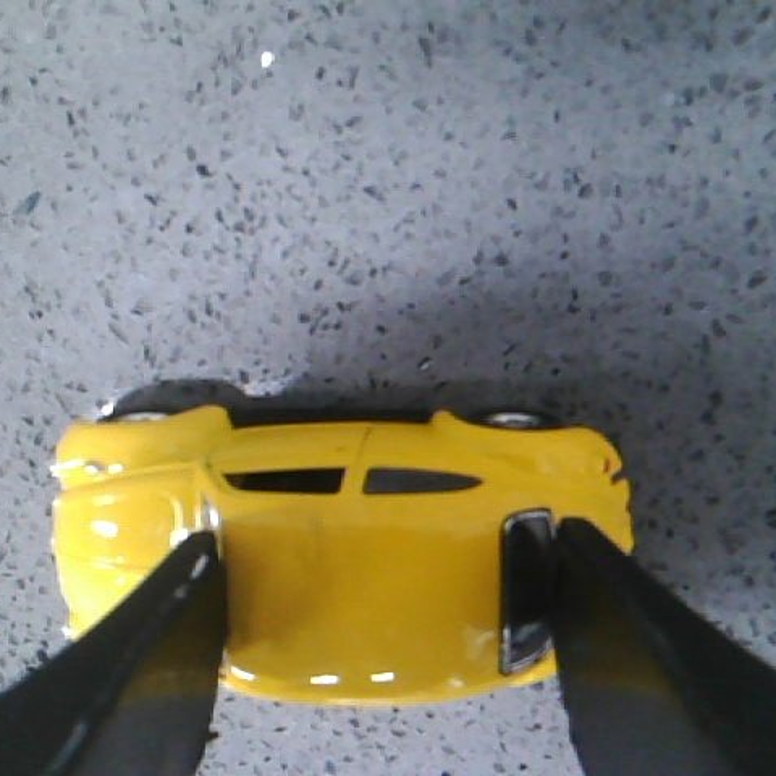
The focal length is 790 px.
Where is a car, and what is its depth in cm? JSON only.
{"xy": [383, 542], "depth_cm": 11.1}
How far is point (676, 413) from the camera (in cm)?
14.9
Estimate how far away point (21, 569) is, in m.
0.167
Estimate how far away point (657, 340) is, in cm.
14.7
